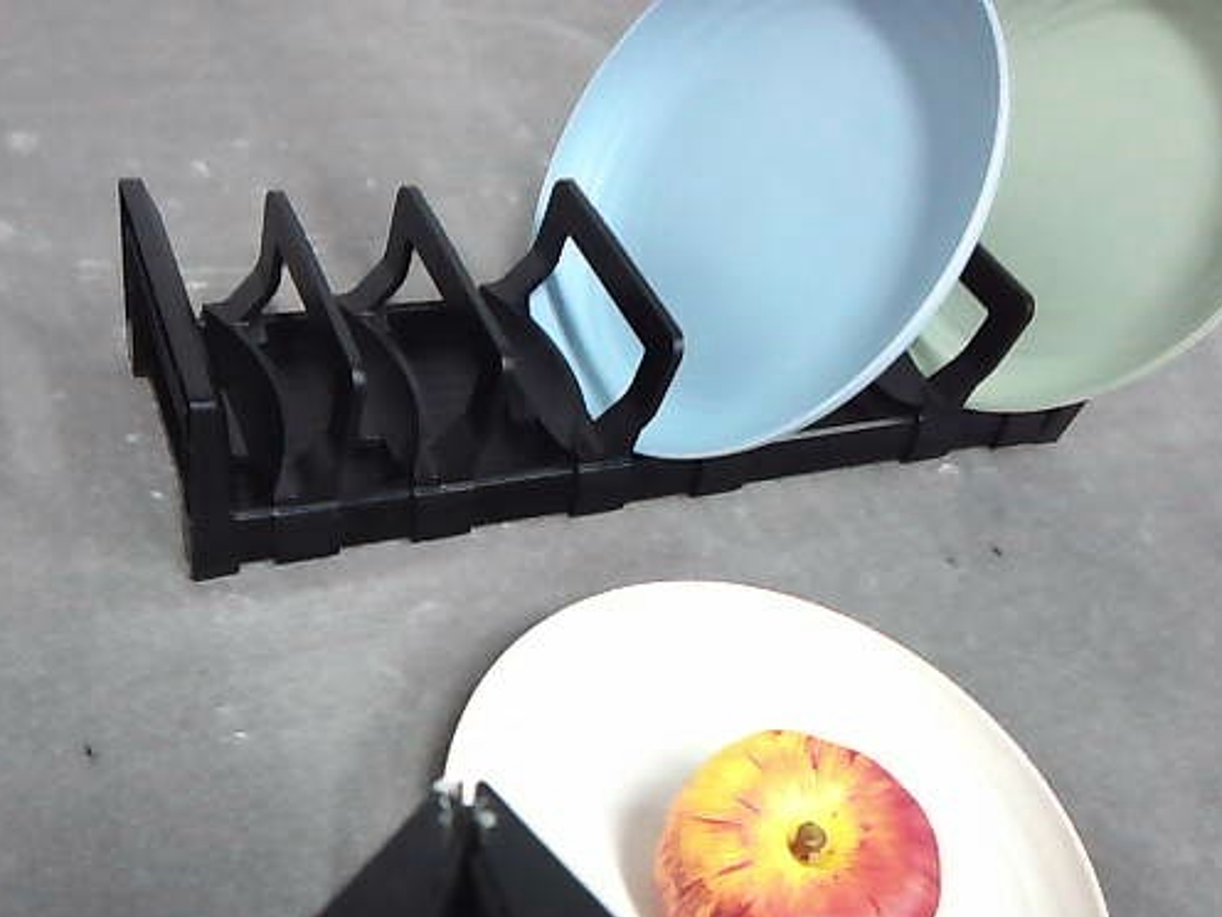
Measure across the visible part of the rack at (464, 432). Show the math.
True span ≈ 12.8 cm
Opposite edges: (573, 183), (625, 504)
Span in the image = √((625 - 573)² + (504 - 183)²) = 325 px
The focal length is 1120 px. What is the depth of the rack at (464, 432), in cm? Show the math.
Depth = focal length · true span / span in the image = 1120 · 12.8 / 325 = 44.1 cm
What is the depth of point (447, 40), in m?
0.672
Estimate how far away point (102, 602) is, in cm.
36.9
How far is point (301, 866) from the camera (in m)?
0.324
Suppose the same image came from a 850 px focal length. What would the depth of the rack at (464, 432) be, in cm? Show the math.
Depth = focal length · true span / span in the image = 850 · 12.8 / 325 = 33.5 cm
